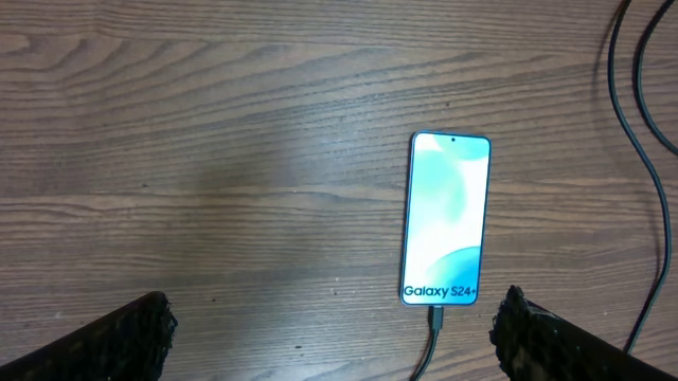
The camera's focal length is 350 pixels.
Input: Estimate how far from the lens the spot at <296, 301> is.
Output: The spot at <296, 301> sits about 30.5 cm away.
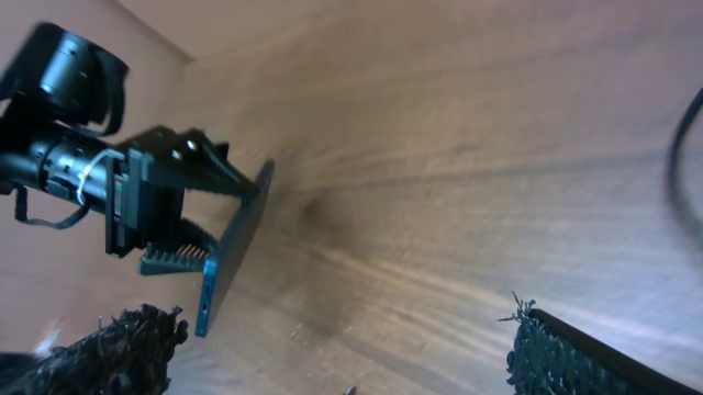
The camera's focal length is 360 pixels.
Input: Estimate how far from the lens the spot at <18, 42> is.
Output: The spot at <18, 42> sits about 70.6 cm away.
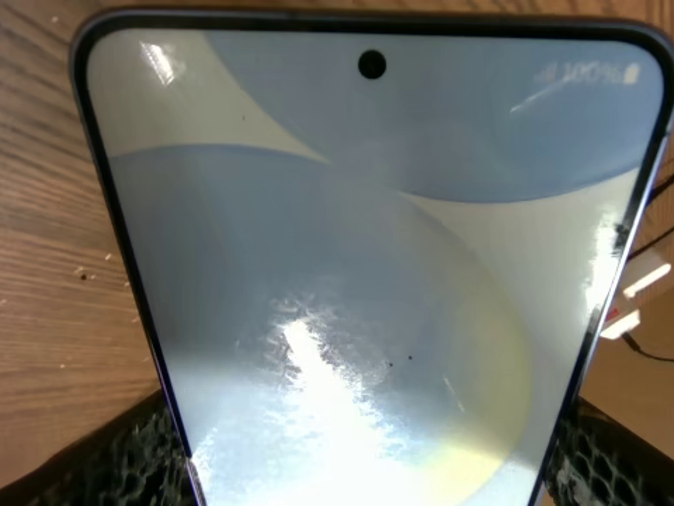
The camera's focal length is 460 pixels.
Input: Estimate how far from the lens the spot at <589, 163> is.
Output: The spot at <589, 163> sits about 5.8 cm away.
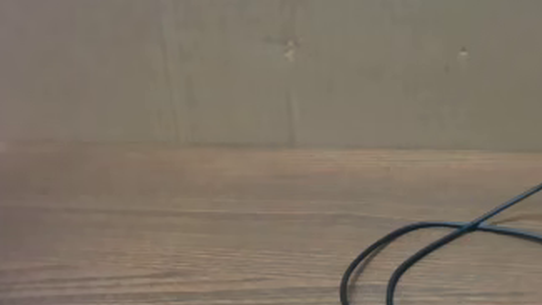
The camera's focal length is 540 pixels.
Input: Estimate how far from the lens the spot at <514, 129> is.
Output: The spot at <514, 129> sits about 57.6 cm away.
